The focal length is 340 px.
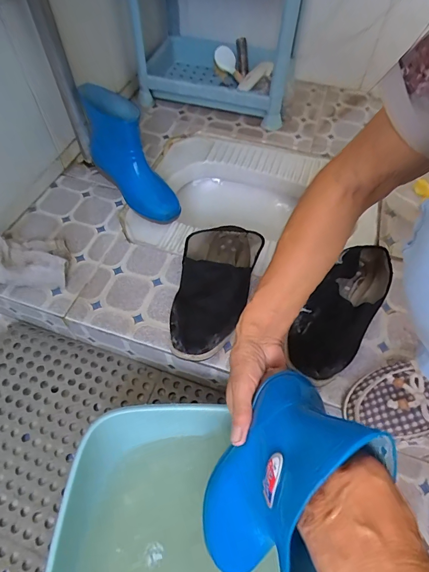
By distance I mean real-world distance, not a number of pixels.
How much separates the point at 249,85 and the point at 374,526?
2.949ft

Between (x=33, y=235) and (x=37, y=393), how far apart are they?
0.292 metres

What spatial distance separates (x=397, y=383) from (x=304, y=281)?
0.628ft

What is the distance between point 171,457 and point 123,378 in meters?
0.167

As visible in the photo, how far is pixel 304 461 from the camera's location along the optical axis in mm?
265

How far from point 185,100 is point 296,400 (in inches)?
34.14

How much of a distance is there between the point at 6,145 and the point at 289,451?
906 mm

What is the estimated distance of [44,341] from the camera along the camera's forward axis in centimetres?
62.4

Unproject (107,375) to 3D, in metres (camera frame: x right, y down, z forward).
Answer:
(-0.187, 0.156, 0.597)

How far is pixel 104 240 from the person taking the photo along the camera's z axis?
656mm

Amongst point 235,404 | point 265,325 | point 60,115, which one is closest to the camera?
point 235,404

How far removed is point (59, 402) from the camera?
57.2cm

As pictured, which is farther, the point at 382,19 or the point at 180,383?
the point at 382,19

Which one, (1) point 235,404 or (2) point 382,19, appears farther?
(2) point 382,19

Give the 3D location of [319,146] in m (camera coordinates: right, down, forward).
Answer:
(0.252, -0.335, 0.826)

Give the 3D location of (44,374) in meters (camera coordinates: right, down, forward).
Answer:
(-0.292, 0.152, 0.589)

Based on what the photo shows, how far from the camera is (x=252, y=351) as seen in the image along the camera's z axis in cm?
39.4

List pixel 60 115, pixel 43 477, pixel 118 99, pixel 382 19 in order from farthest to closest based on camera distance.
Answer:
pixel 382 19, pixel 60 115, pixel 118 99, pixel 43 477

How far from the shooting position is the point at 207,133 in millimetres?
867

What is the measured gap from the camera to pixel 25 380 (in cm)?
58.6

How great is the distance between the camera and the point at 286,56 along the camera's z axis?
761mm

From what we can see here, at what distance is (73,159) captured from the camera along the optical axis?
794 millimetres
